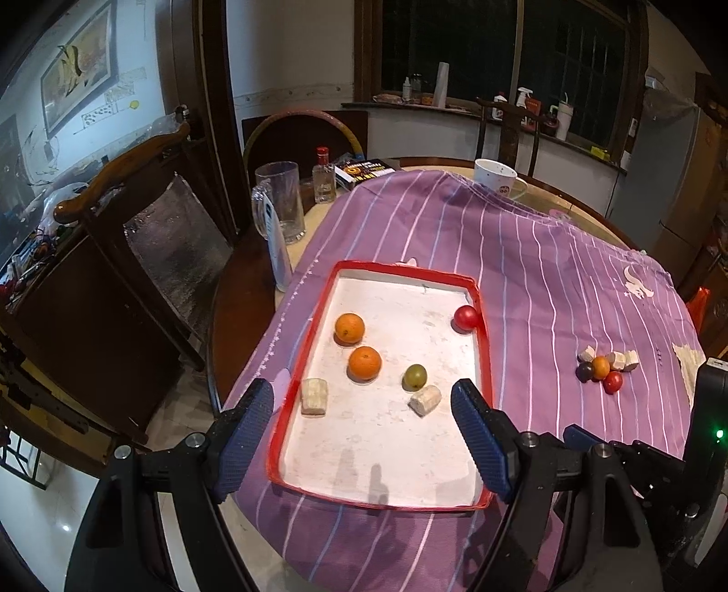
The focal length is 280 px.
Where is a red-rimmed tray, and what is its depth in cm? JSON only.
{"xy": [486, 360], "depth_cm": 29.1}
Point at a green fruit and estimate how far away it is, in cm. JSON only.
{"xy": [415, 376], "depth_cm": 28.1}
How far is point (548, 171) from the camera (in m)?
1.326
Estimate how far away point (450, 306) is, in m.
0.372
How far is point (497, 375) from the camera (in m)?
0.301
